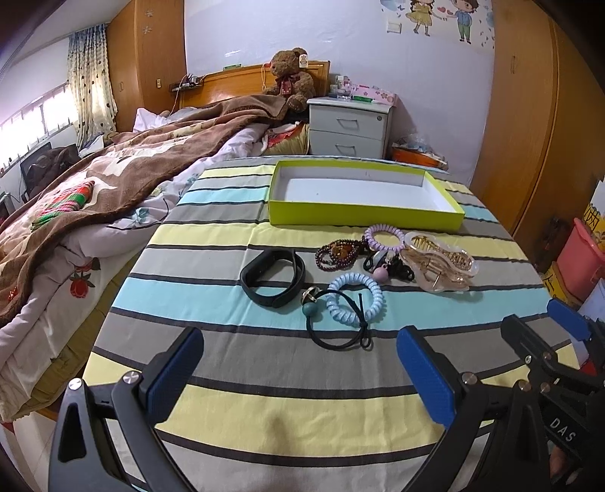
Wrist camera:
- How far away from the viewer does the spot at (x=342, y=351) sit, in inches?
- Around 6.8 inches.
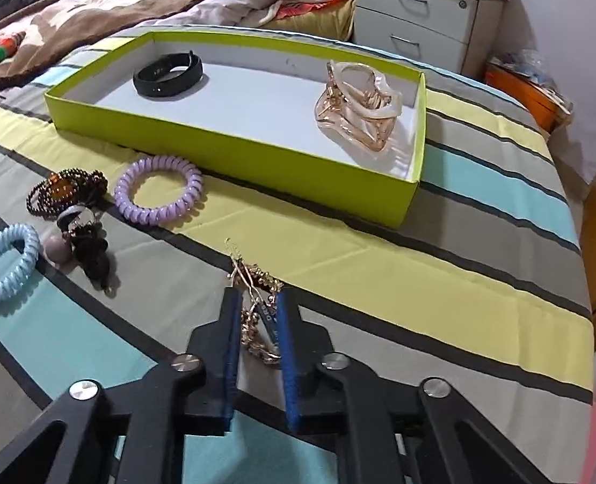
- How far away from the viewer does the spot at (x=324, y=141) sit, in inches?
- Around 8.3 inches.
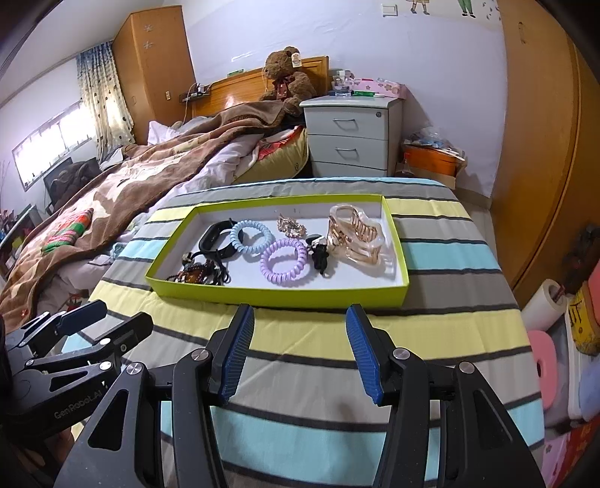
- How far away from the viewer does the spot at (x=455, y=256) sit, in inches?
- Around 8.9 inches.
